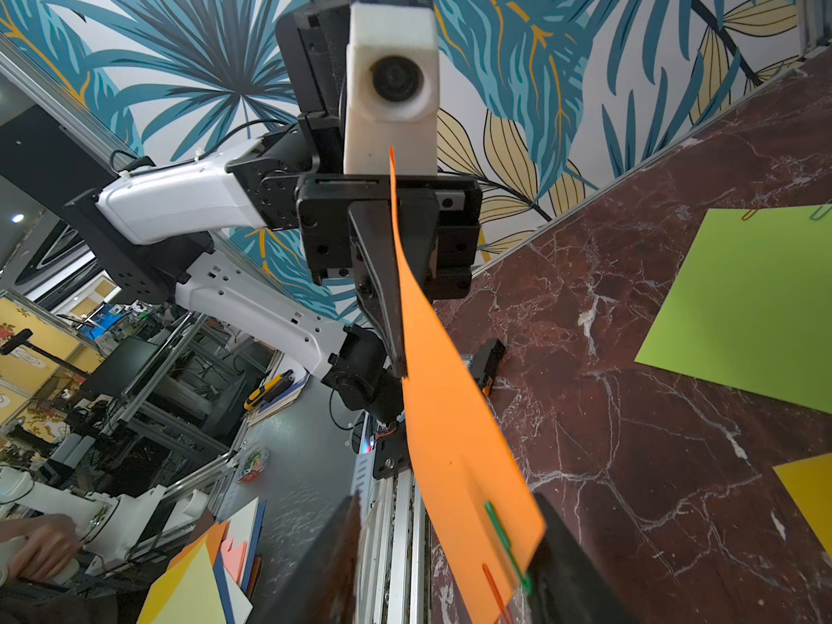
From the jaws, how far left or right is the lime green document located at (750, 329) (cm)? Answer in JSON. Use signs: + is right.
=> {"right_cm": 28.5}
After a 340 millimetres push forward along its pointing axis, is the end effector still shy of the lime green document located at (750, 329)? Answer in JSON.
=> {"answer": false}
